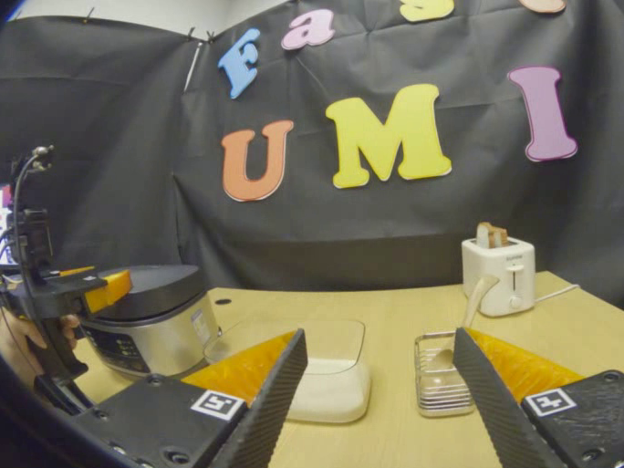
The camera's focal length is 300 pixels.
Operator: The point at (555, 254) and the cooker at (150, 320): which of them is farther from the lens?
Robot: The point at (555, 254)
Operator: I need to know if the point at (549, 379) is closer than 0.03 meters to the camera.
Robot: No
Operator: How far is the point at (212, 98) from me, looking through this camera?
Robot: 114.9 centimeters
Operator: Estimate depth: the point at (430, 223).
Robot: 75.7 centimeters
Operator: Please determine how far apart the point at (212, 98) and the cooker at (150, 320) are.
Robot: 116.6 centimeters
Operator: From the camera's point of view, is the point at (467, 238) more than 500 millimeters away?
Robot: Yes
